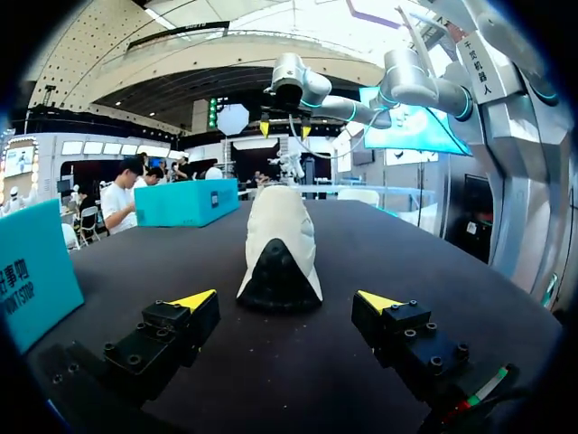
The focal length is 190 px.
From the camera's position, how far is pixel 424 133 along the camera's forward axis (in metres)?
1.226

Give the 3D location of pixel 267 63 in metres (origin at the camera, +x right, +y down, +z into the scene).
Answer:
(-0.579, -4.664, 4.210)

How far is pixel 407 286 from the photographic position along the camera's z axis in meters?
0.204

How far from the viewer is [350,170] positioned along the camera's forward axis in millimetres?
6208

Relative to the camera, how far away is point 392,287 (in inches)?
8.22

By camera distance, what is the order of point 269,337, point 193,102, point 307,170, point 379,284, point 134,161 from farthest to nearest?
point 193,102
point 307,170
point 134,161
point 379,284
point 269,337

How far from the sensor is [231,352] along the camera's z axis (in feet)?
0.408

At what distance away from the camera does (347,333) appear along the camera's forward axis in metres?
0.144

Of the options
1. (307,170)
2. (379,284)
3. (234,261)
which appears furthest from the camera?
(307,170)

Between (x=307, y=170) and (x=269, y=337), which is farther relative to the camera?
(x=307, y=170)

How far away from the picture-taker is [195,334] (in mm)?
71

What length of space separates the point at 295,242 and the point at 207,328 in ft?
0.341

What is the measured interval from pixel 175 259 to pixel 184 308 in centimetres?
27.9

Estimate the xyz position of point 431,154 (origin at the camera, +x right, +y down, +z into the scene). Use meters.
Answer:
(2.534, -1.185, 2.506)

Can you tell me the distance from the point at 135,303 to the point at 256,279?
16.3 cm

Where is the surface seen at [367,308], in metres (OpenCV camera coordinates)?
(0.040, 0.043, 0.082)

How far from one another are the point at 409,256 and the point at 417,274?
7.2 cm

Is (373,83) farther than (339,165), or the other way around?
(339,165)

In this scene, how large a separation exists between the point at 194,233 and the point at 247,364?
415mm

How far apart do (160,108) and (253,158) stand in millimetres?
4692

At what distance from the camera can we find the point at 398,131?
4.495 feet

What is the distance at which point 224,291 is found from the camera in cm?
21.6

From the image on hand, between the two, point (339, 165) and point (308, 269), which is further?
point (339, 165)
